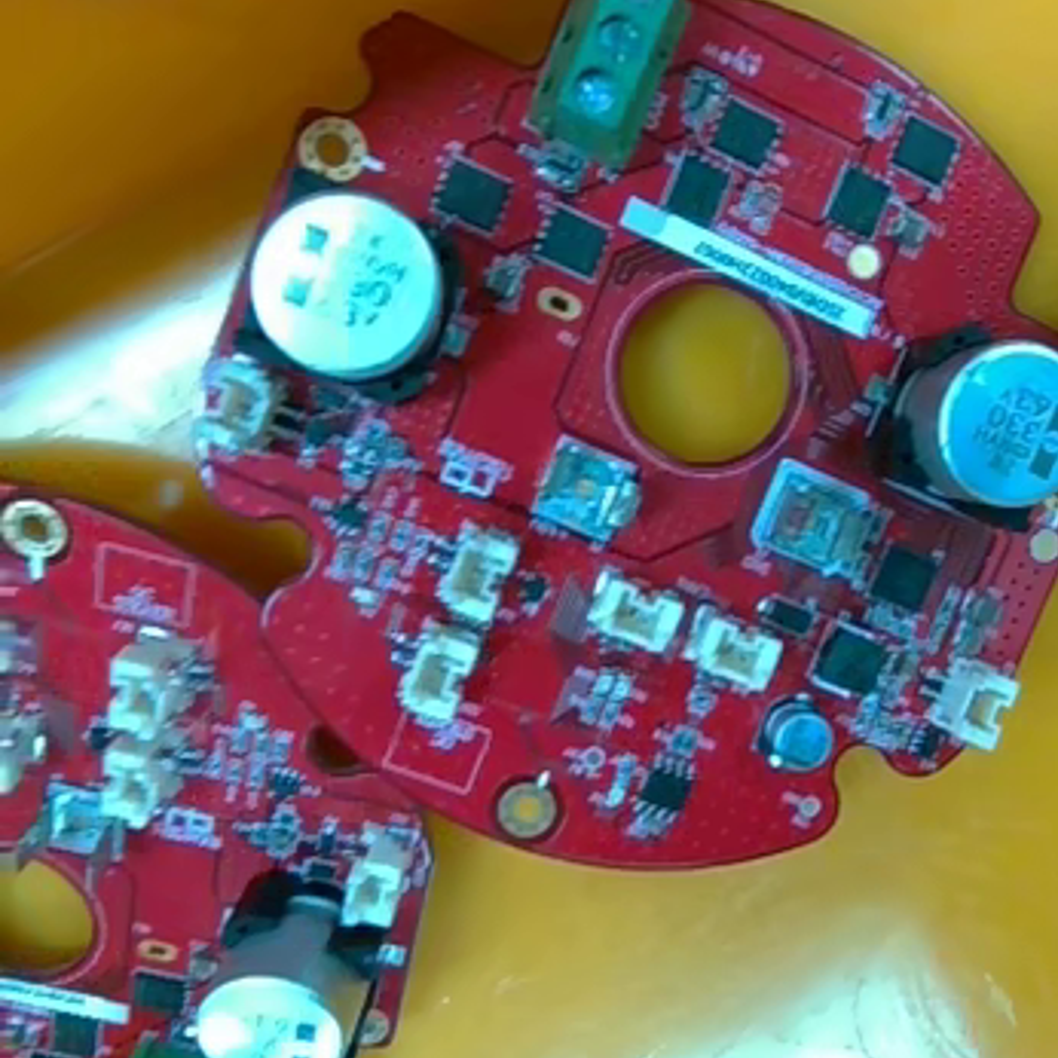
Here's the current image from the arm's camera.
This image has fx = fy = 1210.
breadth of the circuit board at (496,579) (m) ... 0.089
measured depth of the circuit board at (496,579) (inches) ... 4.8
